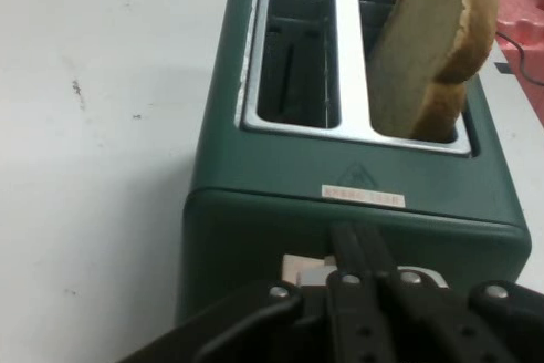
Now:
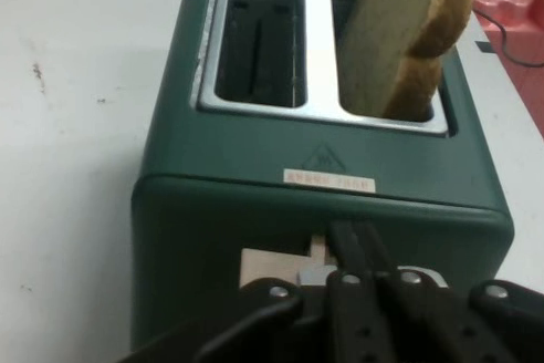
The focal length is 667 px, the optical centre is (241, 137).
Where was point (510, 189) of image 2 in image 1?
[527, 206]
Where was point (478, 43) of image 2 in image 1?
[497, 65]
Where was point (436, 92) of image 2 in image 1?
[459, 115]
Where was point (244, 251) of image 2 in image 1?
[286, 257]
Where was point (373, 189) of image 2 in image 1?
[402, 204]
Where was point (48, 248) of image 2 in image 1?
[89, 255]
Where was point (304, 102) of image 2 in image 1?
[338, 123]
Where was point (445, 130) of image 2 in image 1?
[468, 150]
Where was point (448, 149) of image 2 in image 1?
[471, 169]
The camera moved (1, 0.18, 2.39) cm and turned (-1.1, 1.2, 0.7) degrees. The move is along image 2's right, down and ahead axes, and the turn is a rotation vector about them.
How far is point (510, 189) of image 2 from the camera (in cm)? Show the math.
In image 1: (527, 206)
Lens distortion: small
With the camera's turn undone = (527, 206) rotated by (1.1, -1.2, -0.7) degrees = (511, 189)
Parallax in x = 511 - 510 = 1 px, too small to triangulate
Depth ≈ 44.7 cm
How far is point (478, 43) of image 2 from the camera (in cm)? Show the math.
In image 1: (497, 65)
Lens distortion: small
With the camera's turn undone = (497, 65) rotated by (1.1, -1.2, -0.7) degrees = (481, 50)
Parallax in y = 50 - 43 = 7 px, too small to triangulate
Depth ≈ 57.9 cm
